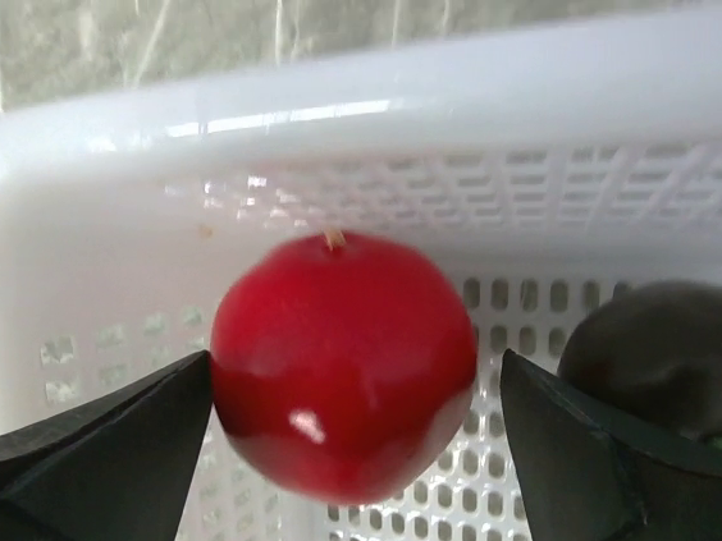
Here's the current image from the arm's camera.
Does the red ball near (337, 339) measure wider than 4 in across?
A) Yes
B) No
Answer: B) No
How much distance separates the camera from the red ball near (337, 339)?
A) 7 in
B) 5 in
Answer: B) 5 in
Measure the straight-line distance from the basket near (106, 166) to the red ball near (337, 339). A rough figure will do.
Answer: 2 in
